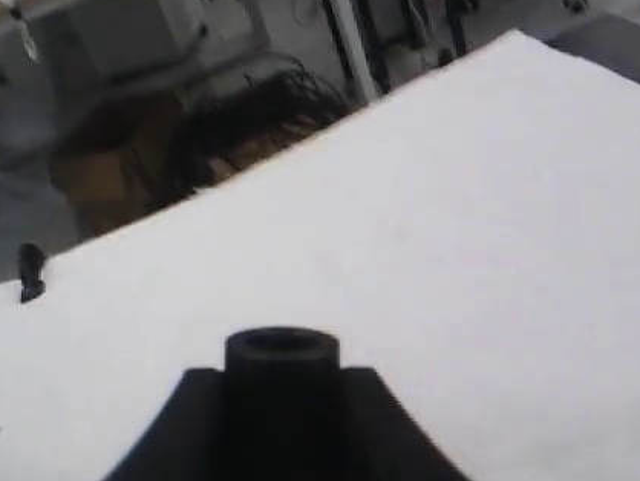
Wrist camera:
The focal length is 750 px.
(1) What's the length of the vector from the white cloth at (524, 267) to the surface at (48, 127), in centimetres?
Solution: approx. 273.4 cm
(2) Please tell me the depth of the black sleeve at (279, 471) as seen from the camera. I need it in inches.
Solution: approx. 4.2 in
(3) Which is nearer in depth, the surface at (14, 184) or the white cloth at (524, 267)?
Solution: the white cloth at (524, 267)
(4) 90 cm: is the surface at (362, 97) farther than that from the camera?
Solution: yes
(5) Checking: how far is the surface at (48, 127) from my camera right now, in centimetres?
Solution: approx. 289.7 cm
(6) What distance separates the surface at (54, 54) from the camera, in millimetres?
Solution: approx. 3381 mm
